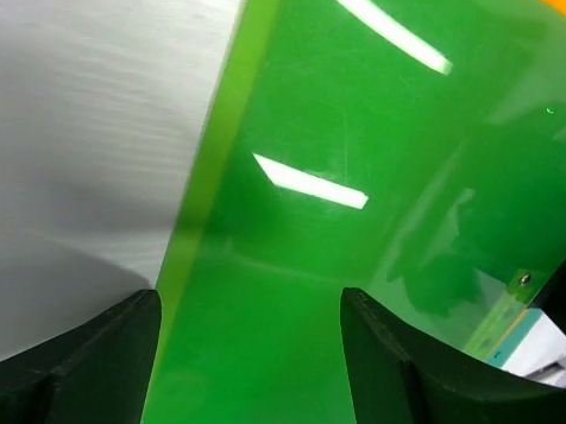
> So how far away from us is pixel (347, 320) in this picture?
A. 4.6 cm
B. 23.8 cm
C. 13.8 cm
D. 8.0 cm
C
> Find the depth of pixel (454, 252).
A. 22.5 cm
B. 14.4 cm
A
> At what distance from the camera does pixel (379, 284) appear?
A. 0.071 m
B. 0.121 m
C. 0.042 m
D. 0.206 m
D
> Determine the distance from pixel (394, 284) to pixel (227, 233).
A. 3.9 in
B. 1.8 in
A
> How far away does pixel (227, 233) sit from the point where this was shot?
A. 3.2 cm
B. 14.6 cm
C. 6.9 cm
B
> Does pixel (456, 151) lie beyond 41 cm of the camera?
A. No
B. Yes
A
